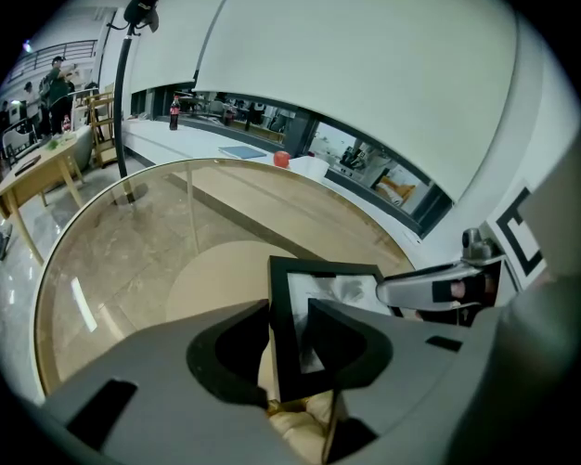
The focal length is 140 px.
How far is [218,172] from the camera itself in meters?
0.324

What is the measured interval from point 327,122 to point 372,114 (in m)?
0.321

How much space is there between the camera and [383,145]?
486 millimetres

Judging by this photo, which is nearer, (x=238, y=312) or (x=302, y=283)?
(x=238, y=312)

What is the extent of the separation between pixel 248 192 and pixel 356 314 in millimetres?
399

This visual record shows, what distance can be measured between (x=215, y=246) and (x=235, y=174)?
0.763 feet

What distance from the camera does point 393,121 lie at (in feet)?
1.369

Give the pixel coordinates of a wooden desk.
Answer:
[30,176]

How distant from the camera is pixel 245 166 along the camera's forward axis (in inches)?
14.09

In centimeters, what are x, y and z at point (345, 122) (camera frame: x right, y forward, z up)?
(24.0, 49.2, 48.1)

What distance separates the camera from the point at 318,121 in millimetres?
694

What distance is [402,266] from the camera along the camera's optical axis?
10.91 inches

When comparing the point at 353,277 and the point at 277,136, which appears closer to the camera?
the point at 353,277

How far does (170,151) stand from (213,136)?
308mm

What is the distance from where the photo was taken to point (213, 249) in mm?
408

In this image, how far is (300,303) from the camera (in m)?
0.113

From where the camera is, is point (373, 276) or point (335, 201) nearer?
point (373, 276)

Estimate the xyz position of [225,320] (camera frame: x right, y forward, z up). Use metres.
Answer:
(-0.032, 0.060, -0.045)
